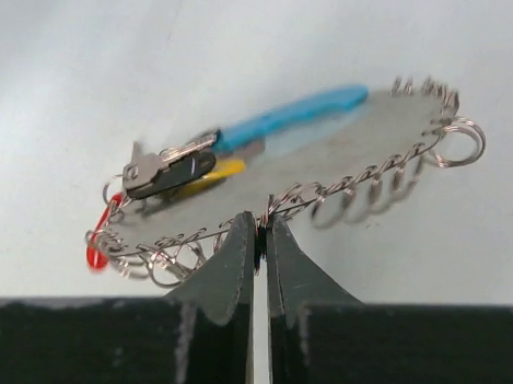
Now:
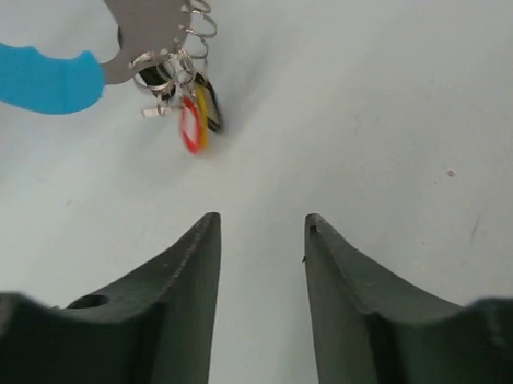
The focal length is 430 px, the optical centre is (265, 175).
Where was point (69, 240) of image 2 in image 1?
out of view
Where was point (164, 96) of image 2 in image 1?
moved
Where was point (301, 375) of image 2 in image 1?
out of view
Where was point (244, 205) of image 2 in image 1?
hidden
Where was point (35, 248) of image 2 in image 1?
out of view
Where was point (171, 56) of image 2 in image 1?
moved
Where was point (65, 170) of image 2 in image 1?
out of view
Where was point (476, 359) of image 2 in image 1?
on the gripper
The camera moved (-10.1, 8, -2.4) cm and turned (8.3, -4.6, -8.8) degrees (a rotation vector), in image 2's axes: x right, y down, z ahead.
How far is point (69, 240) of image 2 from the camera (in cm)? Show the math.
Match in image 1: out of view, so can't triangulate
Estimated depth ≈ 30.5 cm
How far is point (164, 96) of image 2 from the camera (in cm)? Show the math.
Match in image 1: it moved, so can't triangulate
Estimated depth ≈ 26.1 cm
